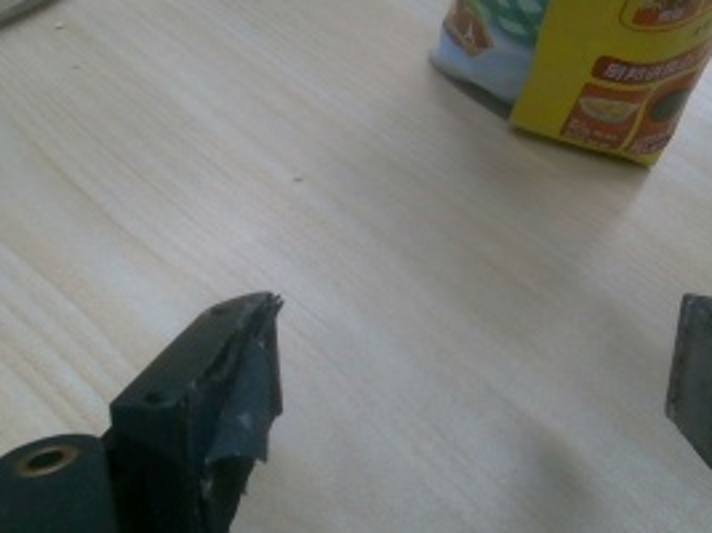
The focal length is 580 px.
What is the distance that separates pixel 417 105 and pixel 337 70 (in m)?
0.028

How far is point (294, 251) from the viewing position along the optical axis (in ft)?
0.486

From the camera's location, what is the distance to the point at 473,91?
181mm

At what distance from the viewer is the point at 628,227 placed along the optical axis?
0.156m

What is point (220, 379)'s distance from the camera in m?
0.072

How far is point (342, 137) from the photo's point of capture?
17.0cm

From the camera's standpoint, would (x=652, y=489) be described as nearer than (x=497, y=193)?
Yes

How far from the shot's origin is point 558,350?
0.136 m

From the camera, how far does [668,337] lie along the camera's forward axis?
0.138m

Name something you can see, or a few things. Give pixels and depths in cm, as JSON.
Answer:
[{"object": "pouch", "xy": [601, 49], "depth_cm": 12.6}]

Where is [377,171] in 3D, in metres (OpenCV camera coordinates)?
(0.006, -0.026, 0.164)

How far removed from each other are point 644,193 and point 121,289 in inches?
5.63

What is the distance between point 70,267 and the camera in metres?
0.144

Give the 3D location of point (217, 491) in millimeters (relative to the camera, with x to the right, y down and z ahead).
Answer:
(-16, 27, 69)

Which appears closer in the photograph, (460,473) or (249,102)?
(460,473)

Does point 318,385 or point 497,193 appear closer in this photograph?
point 318,385

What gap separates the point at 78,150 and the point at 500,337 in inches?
4.74

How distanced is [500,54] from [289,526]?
0.120 m
